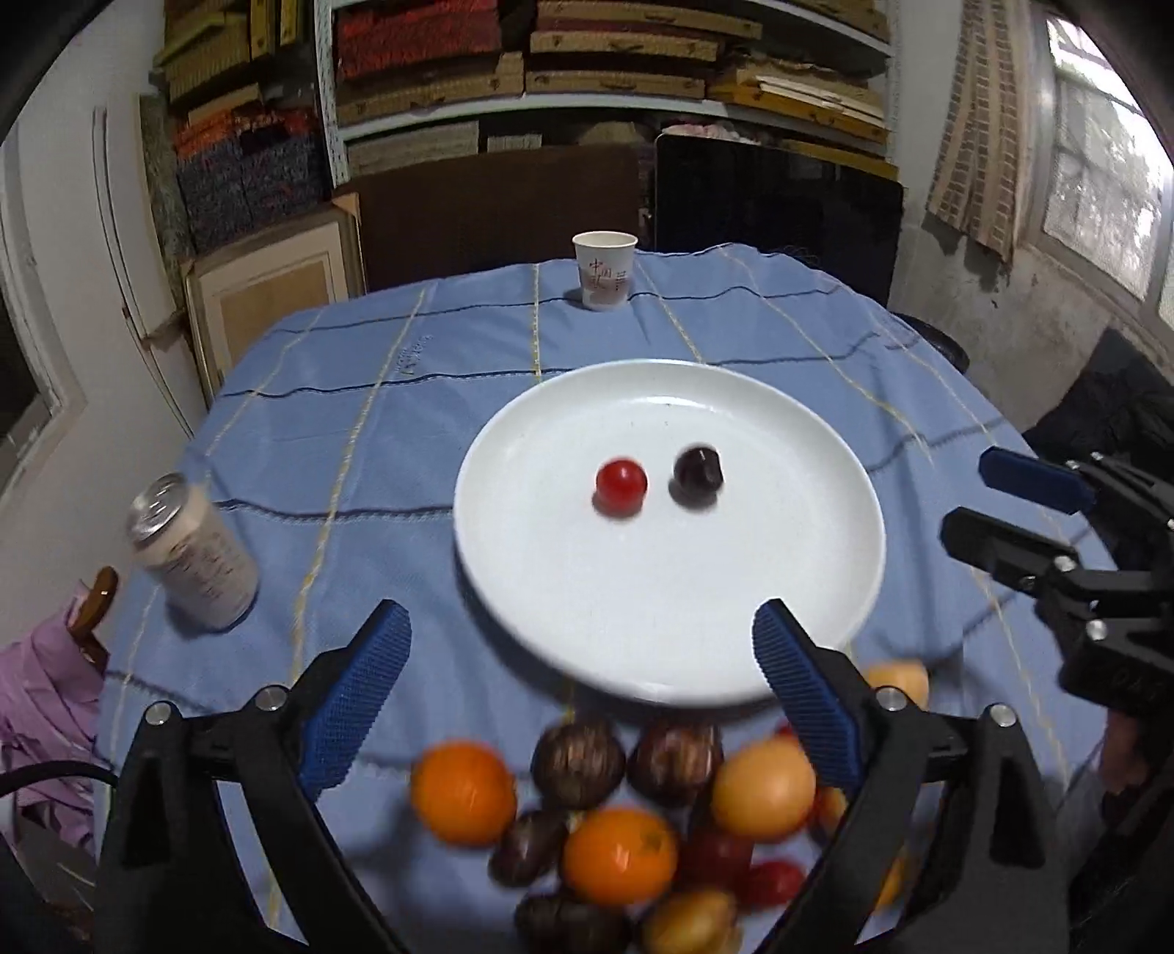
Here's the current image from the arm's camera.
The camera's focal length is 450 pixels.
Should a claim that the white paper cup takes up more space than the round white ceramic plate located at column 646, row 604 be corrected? yes
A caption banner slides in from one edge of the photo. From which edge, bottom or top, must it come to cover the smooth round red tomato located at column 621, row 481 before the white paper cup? bottom
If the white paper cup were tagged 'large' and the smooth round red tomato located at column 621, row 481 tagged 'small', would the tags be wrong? no
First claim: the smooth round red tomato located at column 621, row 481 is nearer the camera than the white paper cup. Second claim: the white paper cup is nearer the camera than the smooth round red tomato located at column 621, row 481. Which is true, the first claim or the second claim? the first claim
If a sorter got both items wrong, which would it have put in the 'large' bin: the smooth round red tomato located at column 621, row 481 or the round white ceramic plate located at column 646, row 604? the smooth round red tomato
